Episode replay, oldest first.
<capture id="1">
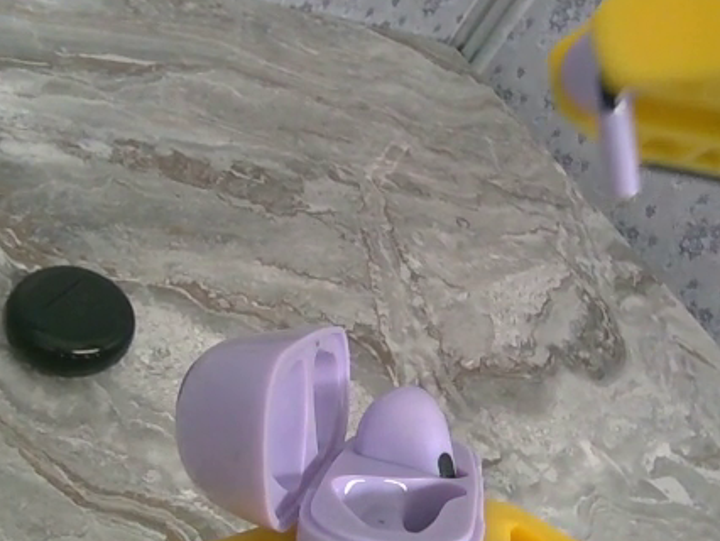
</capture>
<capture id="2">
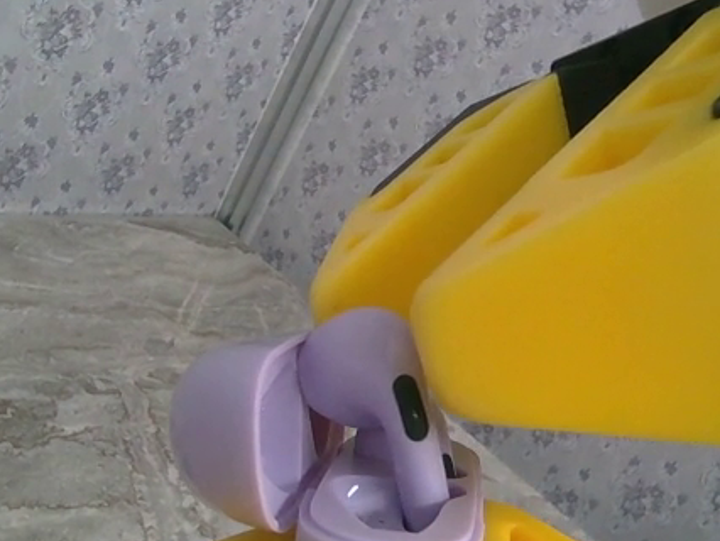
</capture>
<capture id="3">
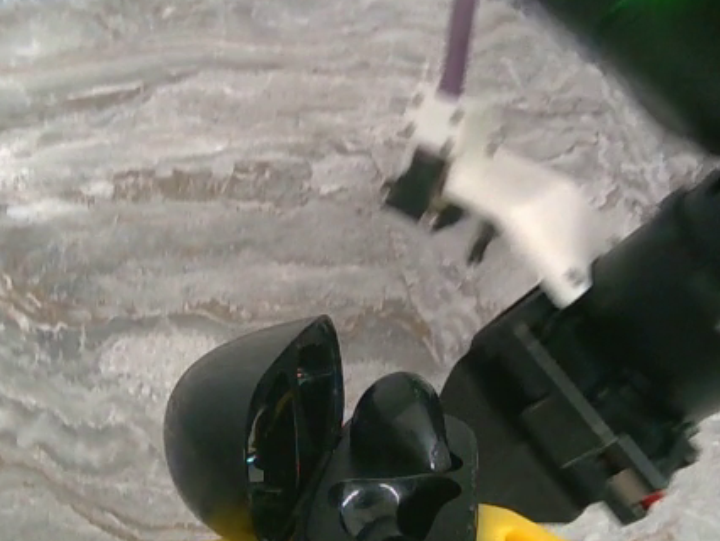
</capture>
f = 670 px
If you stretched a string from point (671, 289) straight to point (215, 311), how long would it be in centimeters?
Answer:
22.1 cm or so.
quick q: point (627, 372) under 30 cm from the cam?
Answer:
Yes.
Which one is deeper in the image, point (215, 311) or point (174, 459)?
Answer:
Looks like point (215, 311).
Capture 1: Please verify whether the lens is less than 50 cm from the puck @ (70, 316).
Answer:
Yes.
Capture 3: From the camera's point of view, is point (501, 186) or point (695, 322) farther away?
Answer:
Point (501, 186), I'd say.
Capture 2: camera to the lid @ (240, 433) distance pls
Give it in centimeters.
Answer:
6.7 cm or so.
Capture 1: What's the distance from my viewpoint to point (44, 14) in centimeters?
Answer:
It's about 41.9 cm away.
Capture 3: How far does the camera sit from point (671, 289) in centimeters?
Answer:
The depth is 17.2 cm.
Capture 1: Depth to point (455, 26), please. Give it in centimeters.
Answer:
Depth: 82.1 cm.
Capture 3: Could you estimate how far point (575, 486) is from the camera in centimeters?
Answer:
19.5 cm from the camera.
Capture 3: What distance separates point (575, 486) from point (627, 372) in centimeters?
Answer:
About 3.9 cm apart.
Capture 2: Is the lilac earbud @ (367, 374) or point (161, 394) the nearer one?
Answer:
Should be the lilac earbud @ (367, 374).
